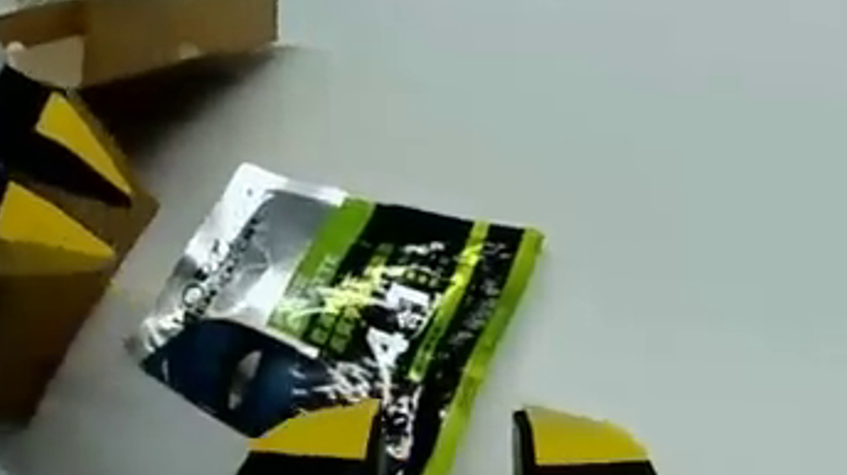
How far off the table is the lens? roughly 18.2 cm
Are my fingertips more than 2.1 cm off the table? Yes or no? yes
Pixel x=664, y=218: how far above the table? roughly 0.0 cm
